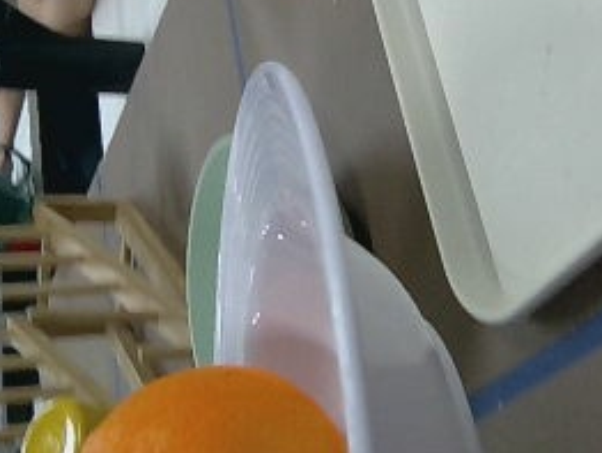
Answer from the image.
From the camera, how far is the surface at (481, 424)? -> 41.1 cm.
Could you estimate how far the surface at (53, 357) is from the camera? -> 84.9 cm.
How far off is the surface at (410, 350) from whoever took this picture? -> 20.1 cm.
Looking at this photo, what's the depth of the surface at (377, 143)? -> 48.7 cm.
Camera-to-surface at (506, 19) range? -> 38.4 cm.
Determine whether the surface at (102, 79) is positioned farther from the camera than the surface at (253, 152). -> Yes.
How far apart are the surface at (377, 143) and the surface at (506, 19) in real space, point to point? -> 11.7 cm.
